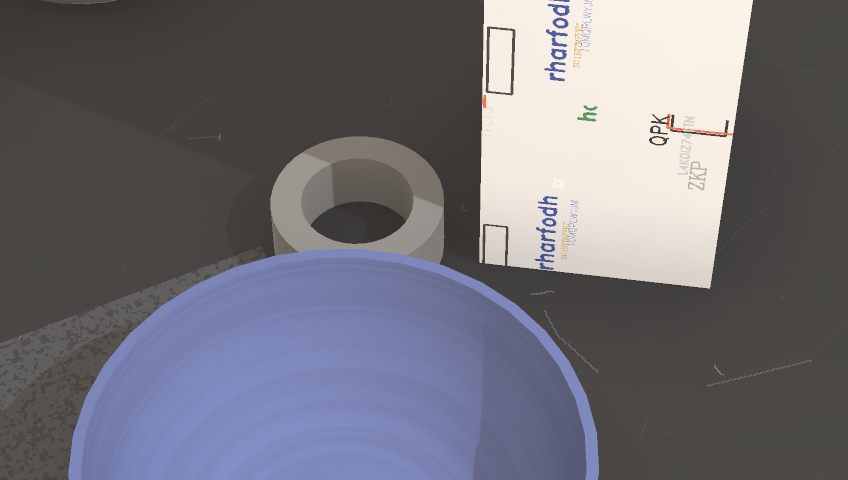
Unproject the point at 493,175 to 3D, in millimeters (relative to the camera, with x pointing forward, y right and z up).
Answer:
(603, 19, 18)

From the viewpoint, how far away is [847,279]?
62.9 cm

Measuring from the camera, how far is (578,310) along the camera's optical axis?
0.62m

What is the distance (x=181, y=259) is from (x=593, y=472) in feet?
0.52

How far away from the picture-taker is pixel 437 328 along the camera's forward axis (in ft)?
1.91

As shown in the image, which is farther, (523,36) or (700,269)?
(700,269)

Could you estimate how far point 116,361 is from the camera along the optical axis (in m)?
0.56

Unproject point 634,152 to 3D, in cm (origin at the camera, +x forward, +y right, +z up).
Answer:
(58.7, 5.6, 2.3)

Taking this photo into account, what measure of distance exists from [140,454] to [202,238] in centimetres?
9.5

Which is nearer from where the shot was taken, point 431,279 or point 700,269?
point 431,279

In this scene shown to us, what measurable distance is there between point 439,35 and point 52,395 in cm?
17.5

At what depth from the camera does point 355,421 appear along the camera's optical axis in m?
0.59

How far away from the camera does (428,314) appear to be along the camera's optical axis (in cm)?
58.1

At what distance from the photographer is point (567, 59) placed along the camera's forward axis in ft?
1.85

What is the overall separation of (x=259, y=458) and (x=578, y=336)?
9.8 cm

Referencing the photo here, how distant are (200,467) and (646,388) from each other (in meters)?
0.12

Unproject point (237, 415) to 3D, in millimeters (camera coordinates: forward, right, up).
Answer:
(584, -50, -47)

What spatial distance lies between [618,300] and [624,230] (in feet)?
0.08

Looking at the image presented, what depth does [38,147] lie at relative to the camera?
664mm

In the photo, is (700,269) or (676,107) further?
(700,269)

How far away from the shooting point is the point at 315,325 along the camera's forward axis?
587 millimetres
